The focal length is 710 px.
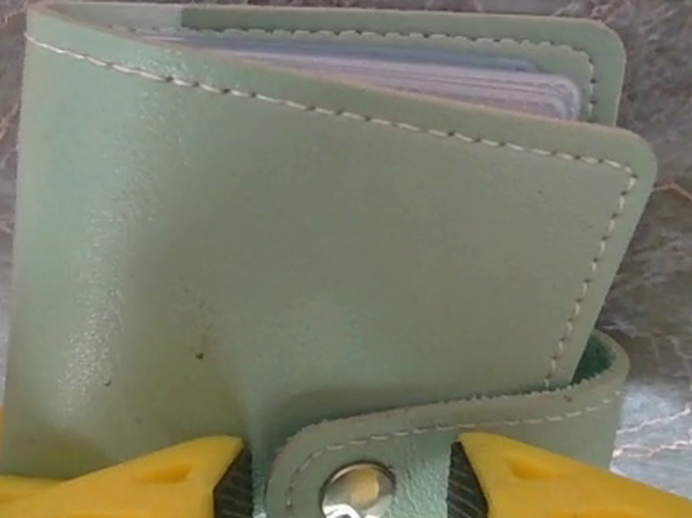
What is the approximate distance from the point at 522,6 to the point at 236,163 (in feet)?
0.145

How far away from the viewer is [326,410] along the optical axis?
0.088 metres

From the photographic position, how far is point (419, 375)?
8.6 cm

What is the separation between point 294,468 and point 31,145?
50 mm

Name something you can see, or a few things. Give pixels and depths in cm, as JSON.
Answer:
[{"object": "folded card holder", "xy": [305, 239], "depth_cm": 8.0}]

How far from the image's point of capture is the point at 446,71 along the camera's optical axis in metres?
0.086

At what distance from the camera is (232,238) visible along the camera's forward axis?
0.261 ft

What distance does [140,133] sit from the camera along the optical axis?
0.246 feet

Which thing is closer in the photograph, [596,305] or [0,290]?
[596,305]

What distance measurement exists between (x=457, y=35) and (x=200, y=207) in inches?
1.59

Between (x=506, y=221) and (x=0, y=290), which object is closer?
(x=506, y=221)

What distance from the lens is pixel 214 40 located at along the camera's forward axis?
0.090m

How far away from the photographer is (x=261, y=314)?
0.083m

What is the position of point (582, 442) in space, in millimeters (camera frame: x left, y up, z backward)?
(-30, -23, -90)

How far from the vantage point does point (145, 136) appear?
7.5cm

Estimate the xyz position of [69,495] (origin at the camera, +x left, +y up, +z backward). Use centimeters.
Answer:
(2.8, -2.4, -7.4)

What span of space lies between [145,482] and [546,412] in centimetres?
4.7

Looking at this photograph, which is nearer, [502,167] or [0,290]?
[502,167]
